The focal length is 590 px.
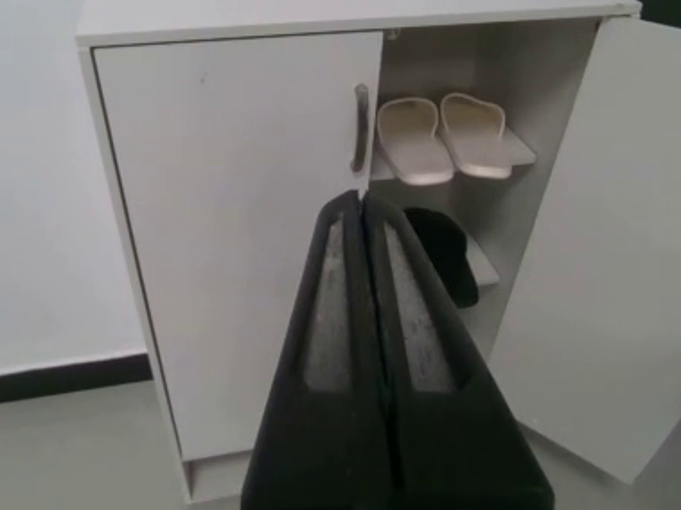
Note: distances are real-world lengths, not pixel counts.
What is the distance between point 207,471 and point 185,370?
335 millimetres

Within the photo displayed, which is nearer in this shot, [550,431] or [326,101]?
[326,101]

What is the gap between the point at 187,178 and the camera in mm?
524

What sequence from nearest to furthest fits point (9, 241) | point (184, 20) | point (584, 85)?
point (184, 20)
point (584, 85)
point (9, 241)

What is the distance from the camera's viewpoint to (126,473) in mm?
971

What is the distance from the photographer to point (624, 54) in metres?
0.571

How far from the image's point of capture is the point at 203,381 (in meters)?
0.723

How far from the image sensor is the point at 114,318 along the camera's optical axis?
3.227 feet

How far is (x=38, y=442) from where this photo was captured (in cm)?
98.9

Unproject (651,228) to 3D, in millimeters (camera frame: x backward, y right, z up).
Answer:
(-646, 332, 28)

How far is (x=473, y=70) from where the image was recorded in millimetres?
862

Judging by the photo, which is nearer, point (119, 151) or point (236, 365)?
point (119, 151)

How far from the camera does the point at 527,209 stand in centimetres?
76.2

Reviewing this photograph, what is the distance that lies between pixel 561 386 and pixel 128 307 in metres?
0.680

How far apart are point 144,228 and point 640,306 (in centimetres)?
56.0

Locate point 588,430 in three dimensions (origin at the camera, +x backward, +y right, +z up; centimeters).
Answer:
(-84.9, 34.7, -24.6)

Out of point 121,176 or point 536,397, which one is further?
point 536,397

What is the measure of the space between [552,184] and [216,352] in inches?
17.14

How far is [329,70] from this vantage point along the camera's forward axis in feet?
1.642

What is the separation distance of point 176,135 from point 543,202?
43.1 cm

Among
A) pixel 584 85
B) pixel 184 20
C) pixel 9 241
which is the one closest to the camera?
pixel 184 20

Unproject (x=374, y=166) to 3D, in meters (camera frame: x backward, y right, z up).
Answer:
(-0.693, 0.039, 0.105)

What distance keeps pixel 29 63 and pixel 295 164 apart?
0.386 m
